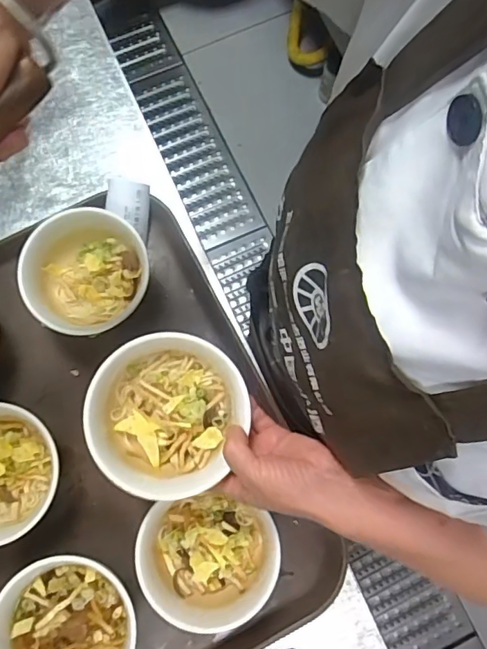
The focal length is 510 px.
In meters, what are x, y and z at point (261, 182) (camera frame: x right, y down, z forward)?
(0.054, -0.434, 1.562)

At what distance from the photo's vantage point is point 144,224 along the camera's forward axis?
584 mm

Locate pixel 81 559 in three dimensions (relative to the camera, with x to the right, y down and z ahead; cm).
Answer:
(-15.0, 21.7, 46.9)

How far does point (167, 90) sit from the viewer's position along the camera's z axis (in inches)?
63.90

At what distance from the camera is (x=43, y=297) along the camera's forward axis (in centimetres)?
52.0

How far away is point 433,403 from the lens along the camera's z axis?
0.890ft

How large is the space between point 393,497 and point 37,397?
15.18 inches

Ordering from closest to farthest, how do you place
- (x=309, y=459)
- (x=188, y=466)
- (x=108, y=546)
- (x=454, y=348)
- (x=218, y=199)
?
(x=454, y=348) → (x=309, y=459) → (x=188, y=466) → (x=108, y=546) → (x=218, y=199)

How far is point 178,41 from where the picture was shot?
1.588 metres

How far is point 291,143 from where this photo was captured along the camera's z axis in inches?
63.35

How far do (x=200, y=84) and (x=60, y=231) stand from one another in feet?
4.304

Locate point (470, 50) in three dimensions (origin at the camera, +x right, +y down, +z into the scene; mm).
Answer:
(101, -122, 229)

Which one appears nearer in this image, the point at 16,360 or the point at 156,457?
the point at 156,457

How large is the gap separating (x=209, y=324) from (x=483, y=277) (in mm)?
402

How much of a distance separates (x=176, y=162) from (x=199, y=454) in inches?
50.93

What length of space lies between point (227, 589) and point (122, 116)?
1.822 ft

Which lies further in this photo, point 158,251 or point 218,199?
point 218,199

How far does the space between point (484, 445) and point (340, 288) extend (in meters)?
0.111

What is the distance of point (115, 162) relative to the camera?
64.9 cm

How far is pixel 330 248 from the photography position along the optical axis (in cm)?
31.0

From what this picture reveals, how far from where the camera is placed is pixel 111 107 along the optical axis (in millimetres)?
644

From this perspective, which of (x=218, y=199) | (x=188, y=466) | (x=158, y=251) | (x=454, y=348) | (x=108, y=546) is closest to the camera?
(x=454, y=348)

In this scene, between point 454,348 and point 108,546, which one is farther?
point 108,546
